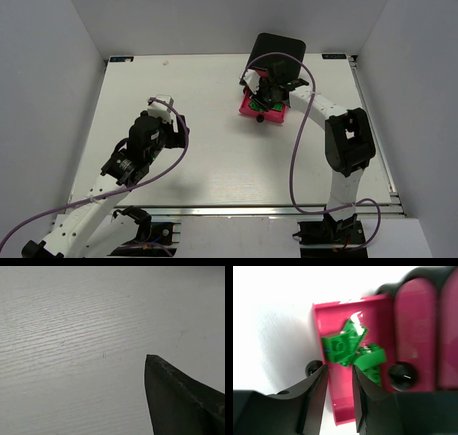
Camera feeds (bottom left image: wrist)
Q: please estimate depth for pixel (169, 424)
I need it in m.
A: 0.112 meters or so.
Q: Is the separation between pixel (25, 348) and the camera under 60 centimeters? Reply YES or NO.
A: YES
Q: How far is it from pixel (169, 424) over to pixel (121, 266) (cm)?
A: It's about 29.6 centimeters.
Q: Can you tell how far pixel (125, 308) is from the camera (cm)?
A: Its depth is about 37.0 centimeters.
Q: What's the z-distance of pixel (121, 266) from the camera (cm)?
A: Somewhere near 37.8 centimeters.
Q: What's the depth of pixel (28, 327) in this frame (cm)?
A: 34.1 centimeters or so.
